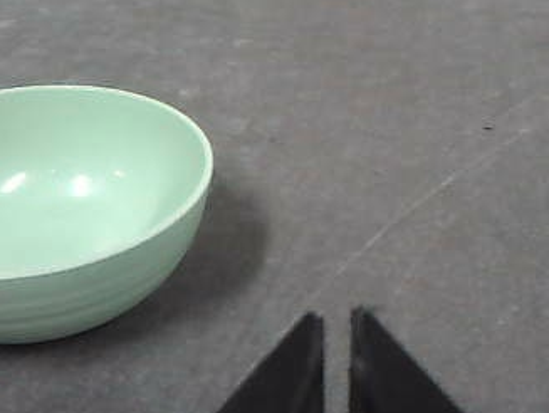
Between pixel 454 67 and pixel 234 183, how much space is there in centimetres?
21.4

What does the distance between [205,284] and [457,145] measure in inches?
7.20

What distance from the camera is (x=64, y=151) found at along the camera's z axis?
362 millimetres

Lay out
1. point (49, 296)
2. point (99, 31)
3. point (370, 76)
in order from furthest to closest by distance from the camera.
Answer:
1. point (99, 31)
2. point (370, 76)
3. point (49, 296)

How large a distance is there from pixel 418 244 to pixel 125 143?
0.145 metres

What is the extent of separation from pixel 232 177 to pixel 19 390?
0.157m

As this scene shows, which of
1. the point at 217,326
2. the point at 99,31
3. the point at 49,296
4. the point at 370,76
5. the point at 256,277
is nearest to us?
the point at 49,296

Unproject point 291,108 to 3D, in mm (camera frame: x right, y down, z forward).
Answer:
(10, -61, 465)

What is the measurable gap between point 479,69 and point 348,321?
0.915ft

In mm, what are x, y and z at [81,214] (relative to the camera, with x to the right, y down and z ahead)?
(-89, 3, 363)

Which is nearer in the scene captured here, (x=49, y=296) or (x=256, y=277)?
(x=49, y=296)

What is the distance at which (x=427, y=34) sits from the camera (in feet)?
1.882

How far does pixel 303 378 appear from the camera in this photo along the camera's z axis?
10.1 centimetres

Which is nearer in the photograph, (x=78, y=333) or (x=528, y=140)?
(x=78, y=333)

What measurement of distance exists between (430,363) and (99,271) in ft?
0.425

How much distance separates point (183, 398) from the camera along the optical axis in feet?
0.923

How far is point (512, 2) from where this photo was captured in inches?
25.28

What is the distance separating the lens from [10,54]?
0.515 metres

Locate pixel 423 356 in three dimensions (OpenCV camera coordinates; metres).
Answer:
(0.058, 0.059, 0.298)

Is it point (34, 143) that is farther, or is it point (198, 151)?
point (34, 143)

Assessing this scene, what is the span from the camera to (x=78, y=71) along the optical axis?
0.499 meters

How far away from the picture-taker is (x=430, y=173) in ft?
1.340

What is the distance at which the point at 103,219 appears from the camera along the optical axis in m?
0.359
